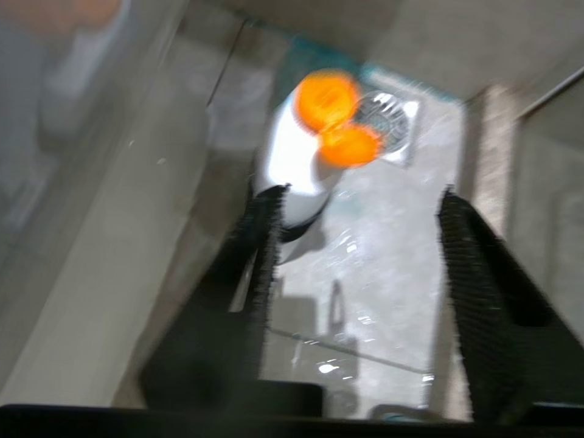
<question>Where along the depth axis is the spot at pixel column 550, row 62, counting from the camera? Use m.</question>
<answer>Around 0.427m.</answer>
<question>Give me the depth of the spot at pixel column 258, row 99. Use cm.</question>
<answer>Around 51.3cm.</answer>
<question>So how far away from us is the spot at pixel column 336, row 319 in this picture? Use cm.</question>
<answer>Around 44.3cm.</answer>
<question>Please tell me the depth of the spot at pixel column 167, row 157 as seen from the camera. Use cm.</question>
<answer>Around 46.7cm.</answer>
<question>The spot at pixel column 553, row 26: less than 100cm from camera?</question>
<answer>Yes.</answer>
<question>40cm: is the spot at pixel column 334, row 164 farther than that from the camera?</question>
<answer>No.</answer>
